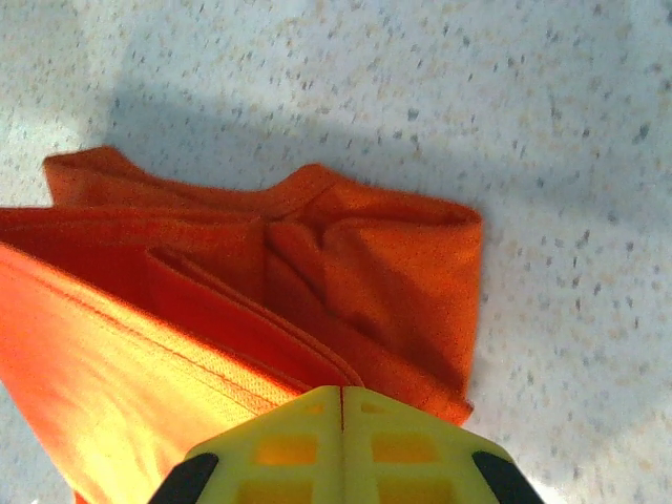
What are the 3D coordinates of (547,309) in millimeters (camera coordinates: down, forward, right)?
(18, 139, 71)

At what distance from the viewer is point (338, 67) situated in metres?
0.16

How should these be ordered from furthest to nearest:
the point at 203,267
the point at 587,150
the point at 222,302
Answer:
the point at 203,267
the point at 222,302
the point at 587,150

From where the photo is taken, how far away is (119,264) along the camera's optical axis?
17.3 centimetres

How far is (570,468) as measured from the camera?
0.464ft

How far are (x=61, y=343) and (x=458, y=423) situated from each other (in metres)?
0.16

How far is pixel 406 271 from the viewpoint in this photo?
14.9 cm

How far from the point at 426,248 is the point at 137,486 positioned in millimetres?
195

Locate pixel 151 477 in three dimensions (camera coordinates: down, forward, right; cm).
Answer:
(11.0, 20.2, -9.2)

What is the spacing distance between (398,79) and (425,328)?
9.3 centimetres

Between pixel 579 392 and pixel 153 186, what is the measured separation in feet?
0.68

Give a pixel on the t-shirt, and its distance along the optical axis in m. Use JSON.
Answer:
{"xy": [399, 263], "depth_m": 0.150}

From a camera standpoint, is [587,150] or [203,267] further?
[203,267]

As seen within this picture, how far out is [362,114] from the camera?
160 mm

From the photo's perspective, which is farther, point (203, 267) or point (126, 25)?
point (126, 25)

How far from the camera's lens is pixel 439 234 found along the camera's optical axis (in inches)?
5.62

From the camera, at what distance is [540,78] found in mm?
131

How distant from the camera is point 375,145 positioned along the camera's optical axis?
159 mm
